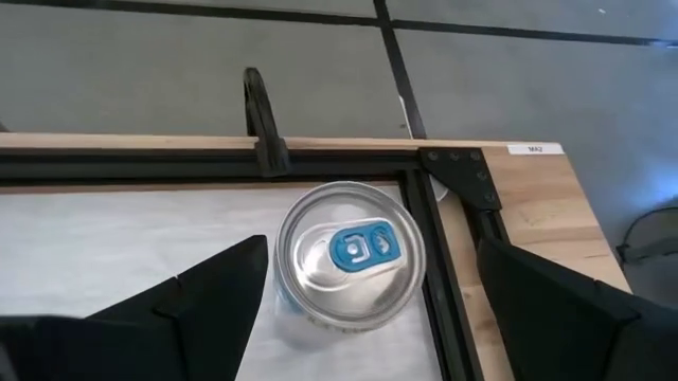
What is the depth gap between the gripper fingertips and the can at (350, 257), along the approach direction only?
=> About 1.3 cm, forward only.
